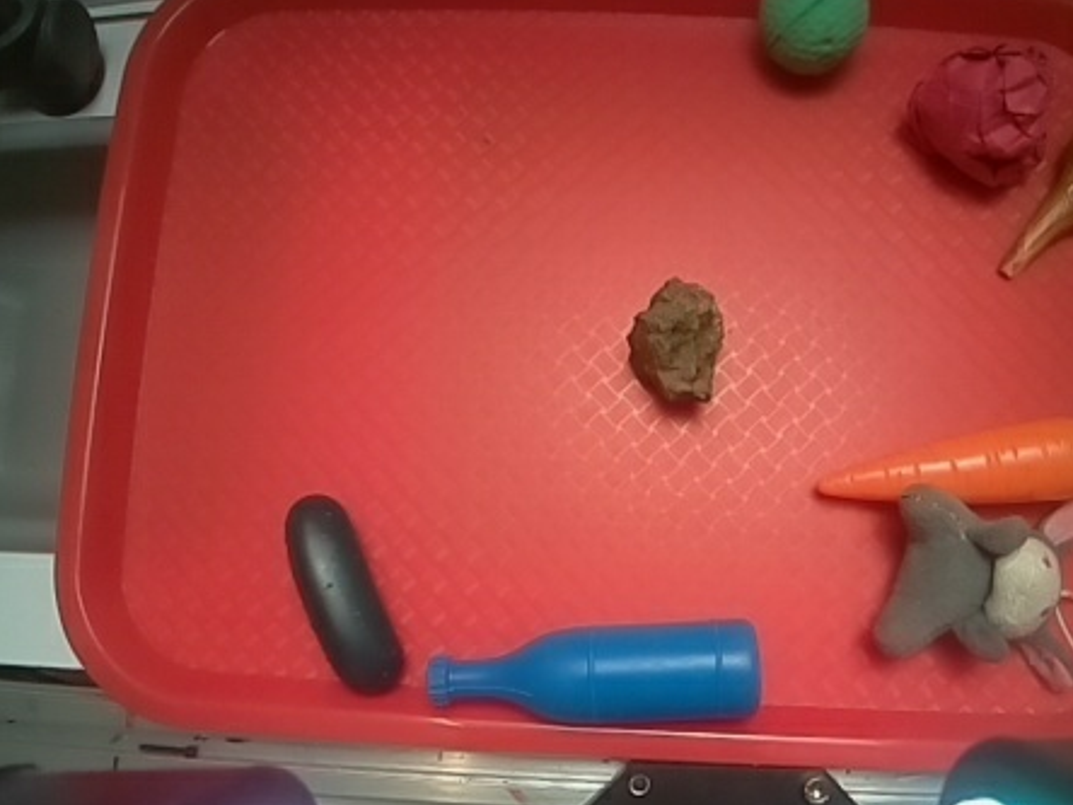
As the camera sees it, on which side, right or left, is the grey plush mouse free to be touched without a sideways swipe also catching the plastic pickle? Format: JSON
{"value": "right"}
Would cropping away the right half of this picture keep the grey plush mouse in view? Format: JSON
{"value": "no"}
Ignoring the half of the frame that the plastic pickle is missing from, which half remains to look at, right or left? Format: JSON
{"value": "left"}
If the orange carrot shifted slightly right in the frame, would the horizontal distance between the orange carrot and the green ball shrink? Format: JSON
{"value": "no"}
Suppose the picture is spun 180°: on which side of the green ball does the orange carrot land, right or left? Format: JSON
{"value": "left"}
If you read the image row by row starting at the top edge, which of the grey plush mouse or the orange carrot comes up first? Format: JSON
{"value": "the orange carrot"}
